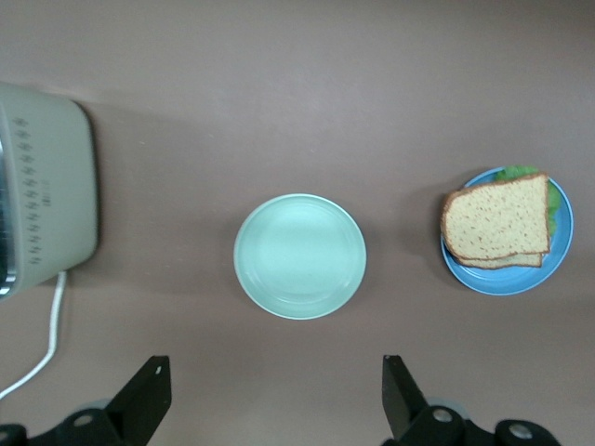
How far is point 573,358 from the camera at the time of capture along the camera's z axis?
60.0 centimetres

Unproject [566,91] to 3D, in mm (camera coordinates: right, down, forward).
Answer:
(386, -197, 519)

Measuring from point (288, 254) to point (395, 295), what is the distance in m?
0.186

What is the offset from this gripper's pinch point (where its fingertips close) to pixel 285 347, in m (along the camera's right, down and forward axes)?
(-0.014, 0.140, 0.438)

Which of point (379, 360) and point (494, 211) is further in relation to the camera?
point (379, 360)

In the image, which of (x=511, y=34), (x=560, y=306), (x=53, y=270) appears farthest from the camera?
(x=560, y=306)

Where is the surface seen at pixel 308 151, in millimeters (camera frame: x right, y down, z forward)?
(11, -112, 540)

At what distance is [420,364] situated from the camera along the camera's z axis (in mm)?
605

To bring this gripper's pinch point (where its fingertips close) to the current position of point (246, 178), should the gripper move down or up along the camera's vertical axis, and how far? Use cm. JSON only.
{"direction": "up", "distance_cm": 13.6}

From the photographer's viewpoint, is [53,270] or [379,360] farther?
[379,360]

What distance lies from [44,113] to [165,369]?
429 millimetres

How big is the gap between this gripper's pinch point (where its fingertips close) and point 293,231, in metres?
0.398

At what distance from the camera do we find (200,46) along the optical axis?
20.19 inches

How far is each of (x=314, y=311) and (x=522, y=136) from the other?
0.413 metres

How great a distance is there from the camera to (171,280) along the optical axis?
582 millimetres

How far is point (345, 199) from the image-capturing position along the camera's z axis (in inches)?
21.78

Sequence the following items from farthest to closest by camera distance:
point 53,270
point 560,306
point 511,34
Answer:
1. point 560,306
2. point 511,34
3. point 53,270

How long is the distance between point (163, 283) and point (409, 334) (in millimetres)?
413

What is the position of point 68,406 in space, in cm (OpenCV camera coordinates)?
(-40.8, 31.6, 62.8)

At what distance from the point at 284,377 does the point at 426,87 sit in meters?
0.513

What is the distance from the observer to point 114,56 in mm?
516

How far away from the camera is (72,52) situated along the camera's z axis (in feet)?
1.692

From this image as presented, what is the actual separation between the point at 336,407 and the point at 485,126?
20.35 inches

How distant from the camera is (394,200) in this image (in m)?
0.554

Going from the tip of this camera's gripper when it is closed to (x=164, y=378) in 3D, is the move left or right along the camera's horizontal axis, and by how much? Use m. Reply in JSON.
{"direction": "left", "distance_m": 0.044}

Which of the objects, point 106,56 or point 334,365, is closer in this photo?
point 106,56

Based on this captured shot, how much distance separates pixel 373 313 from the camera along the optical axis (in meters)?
0.589
